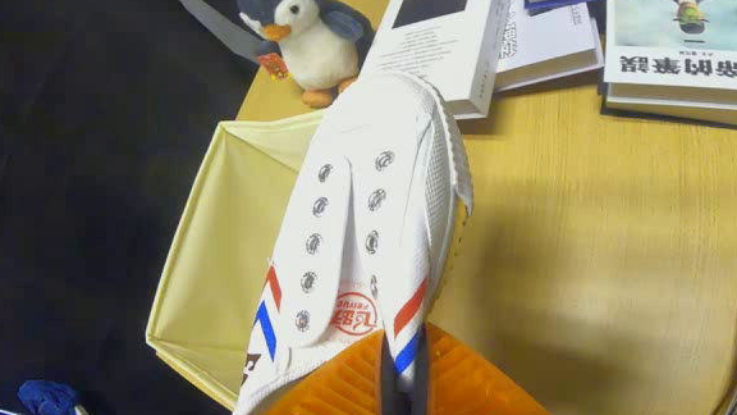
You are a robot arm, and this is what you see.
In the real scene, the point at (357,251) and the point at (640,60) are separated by 30 centimetres, point to point.
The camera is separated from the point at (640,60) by 27 centimetres.
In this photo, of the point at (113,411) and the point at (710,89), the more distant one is the point at (113,411).
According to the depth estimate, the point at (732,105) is 24 centimetres from the camera.
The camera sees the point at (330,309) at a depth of 15 centimetres.
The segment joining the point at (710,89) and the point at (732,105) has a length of 4 centimetres.
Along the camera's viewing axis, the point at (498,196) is 40 centimetres out.
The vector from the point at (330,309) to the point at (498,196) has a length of 29 centimetres.
